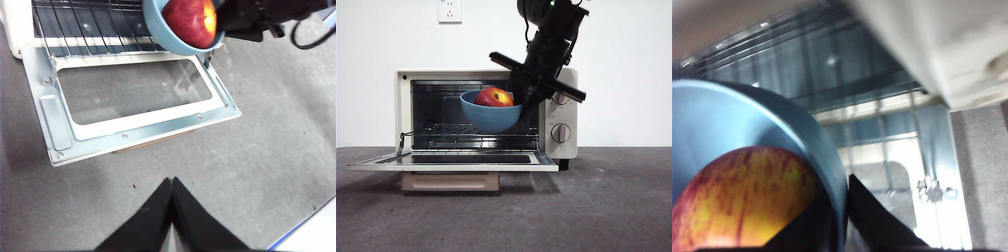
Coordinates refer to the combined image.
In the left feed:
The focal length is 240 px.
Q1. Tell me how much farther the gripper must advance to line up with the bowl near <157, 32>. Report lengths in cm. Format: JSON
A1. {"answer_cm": 24.4}

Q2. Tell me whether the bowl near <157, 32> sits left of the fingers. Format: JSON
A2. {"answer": true}

